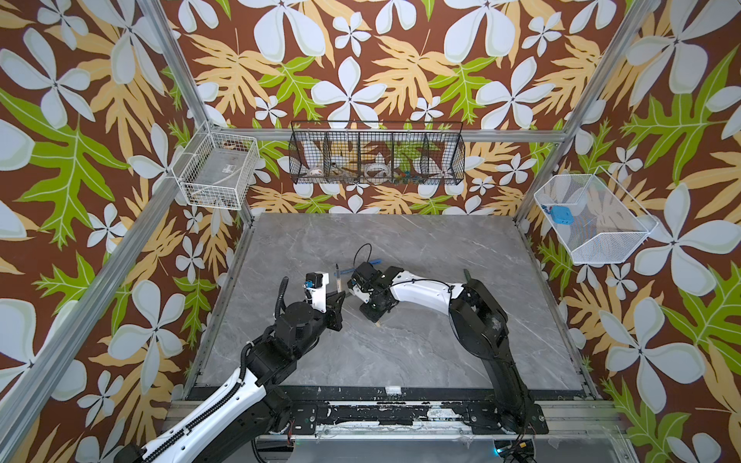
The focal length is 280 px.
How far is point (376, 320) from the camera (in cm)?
83.9
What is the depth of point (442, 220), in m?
1.224
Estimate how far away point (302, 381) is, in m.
0.820
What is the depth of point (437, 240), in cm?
115.7
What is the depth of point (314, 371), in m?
0.838
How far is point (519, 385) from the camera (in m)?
0.624
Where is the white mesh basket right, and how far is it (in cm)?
(576, 206), 90.3 cm
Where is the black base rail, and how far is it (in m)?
(315, 410), 0.766 m
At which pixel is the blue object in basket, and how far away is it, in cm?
(562, 215), 86.9 cm
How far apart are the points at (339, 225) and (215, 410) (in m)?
0.838
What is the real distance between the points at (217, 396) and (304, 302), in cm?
21.5
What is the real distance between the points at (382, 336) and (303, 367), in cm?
25.6
